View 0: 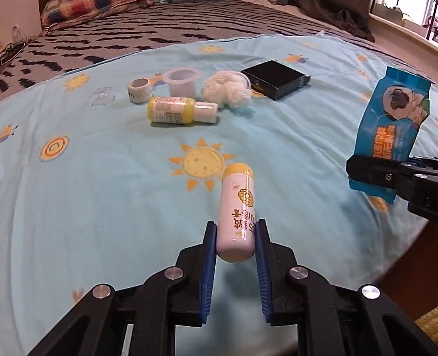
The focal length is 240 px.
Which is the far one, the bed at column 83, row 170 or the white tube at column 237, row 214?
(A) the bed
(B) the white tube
(A) the bed
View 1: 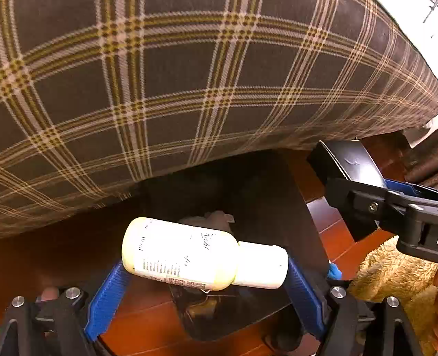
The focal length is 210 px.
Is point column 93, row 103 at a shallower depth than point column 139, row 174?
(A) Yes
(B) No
(A) Yes
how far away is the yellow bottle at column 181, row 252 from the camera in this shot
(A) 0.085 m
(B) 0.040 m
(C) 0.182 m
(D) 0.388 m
(A) 0.085 m
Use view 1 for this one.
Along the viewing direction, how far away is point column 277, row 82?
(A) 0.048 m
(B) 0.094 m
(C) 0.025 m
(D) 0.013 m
(B) 0.094 m
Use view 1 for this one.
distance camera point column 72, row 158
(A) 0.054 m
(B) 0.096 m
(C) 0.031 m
(B) 0.096 m
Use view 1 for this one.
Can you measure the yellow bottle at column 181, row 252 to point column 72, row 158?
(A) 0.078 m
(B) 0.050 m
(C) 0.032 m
(A) 0.078 m
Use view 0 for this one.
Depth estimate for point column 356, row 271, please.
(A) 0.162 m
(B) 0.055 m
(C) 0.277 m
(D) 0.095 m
(A) 0.162 m
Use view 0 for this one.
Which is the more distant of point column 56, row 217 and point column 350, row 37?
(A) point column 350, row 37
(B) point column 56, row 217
(A) point column 350, row 37
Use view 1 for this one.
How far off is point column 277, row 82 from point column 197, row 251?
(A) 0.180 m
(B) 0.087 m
(B) 0.087 m
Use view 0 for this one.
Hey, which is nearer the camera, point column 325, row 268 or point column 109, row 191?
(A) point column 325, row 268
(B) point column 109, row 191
(A) point column 325, row 268
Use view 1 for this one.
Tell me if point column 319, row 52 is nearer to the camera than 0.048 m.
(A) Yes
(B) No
(B) No
